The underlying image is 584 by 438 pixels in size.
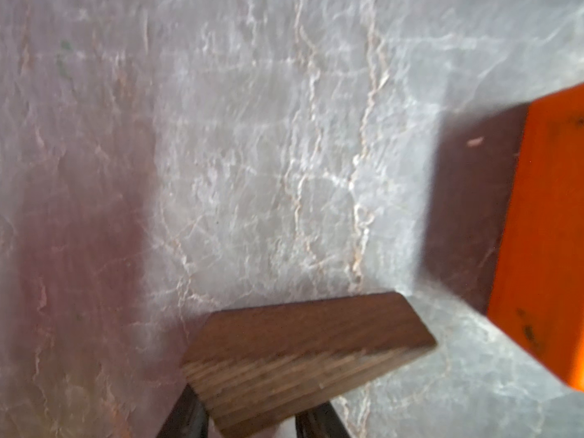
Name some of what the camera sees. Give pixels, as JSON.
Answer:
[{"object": "brown wedge", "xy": [305, 353]}]

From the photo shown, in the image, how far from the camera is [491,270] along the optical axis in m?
0.092

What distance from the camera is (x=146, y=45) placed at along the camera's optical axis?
0.291ft

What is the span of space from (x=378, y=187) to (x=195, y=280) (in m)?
0.070

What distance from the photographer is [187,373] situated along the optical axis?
0.073 metres

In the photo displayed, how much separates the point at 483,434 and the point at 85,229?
0.156 metres

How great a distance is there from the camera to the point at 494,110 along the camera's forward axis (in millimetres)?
86

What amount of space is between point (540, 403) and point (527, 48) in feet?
0.320

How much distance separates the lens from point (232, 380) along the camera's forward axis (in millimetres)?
72

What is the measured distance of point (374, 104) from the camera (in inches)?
3.45

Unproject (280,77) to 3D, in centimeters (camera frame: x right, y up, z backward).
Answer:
(-0.4, 4.1, -8.8)

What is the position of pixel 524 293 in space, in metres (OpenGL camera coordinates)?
(0.057, -0.017, -0.079)

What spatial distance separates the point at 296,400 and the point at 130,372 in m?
0.079

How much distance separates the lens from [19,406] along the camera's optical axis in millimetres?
114

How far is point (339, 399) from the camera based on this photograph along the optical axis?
0.102 meters
